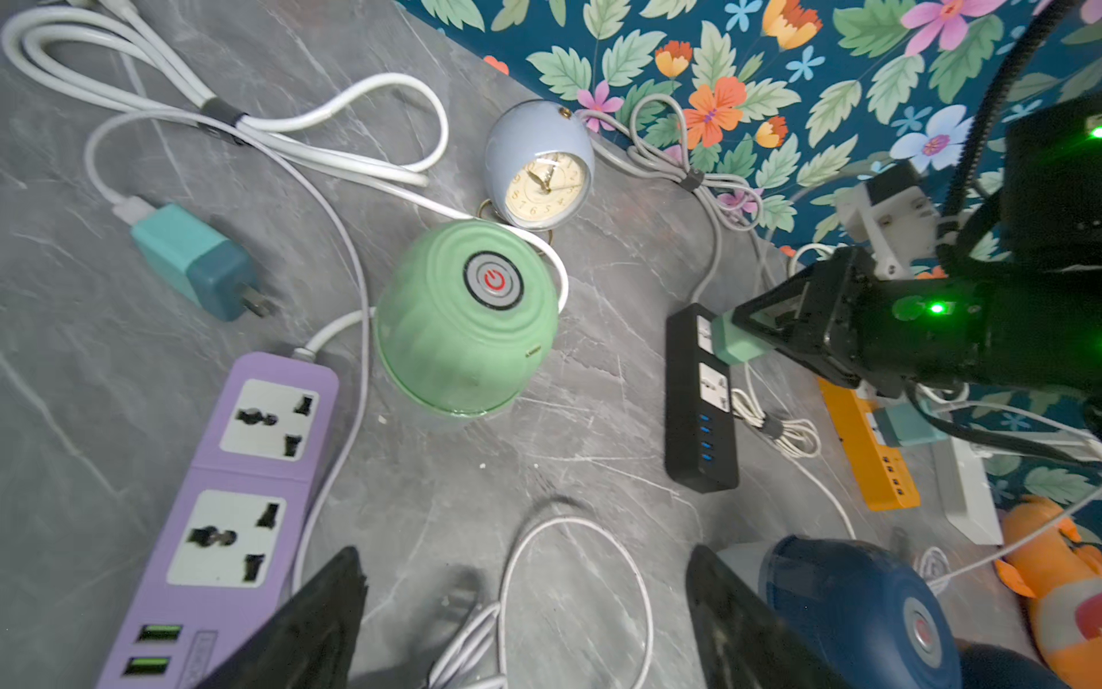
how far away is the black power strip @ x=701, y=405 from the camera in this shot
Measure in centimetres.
31.7 centimetres
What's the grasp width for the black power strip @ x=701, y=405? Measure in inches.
2.3 inches
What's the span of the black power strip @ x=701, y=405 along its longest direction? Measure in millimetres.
158 millimetres
